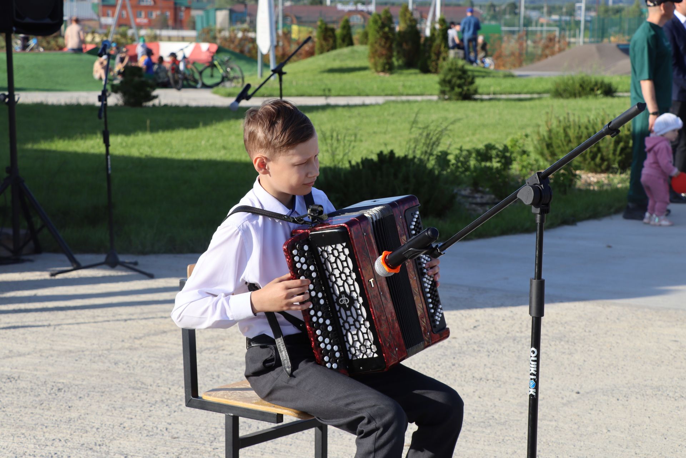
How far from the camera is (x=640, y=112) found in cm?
208

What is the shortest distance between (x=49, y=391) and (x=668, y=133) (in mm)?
6187

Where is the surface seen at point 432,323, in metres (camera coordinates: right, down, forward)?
(0.32, 0.34, 2.94)

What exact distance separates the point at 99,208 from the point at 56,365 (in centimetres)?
462

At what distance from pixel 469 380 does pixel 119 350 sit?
2.09m

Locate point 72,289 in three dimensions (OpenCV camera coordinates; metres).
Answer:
(-2.09, 0.47, 6.34)

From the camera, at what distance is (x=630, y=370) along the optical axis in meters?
4.58

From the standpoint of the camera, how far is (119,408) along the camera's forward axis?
407cm

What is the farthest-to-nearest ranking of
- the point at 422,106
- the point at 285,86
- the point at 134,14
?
the point at 134,14 > the point at 285,86 > the point at 422,106

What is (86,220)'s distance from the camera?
342 inches

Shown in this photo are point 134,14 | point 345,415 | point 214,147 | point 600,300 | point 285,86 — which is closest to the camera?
point 345,415

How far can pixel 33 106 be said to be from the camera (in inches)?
746

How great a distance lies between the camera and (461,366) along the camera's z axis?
465cm

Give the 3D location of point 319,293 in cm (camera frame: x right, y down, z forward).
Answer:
(-7, 20, 255)

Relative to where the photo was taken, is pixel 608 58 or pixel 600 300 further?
pixel 608 58

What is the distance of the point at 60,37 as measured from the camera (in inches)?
1586

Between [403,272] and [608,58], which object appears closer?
[403,272]

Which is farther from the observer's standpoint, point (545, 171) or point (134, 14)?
point (134, 14)

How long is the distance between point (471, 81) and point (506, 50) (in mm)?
23862

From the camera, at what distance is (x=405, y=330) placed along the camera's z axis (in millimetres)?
2742

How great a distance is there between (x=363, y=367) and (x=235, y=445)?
1.90ft

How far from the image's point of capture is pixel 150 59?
2766 cm

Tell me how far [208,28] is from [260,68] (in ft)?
57.3
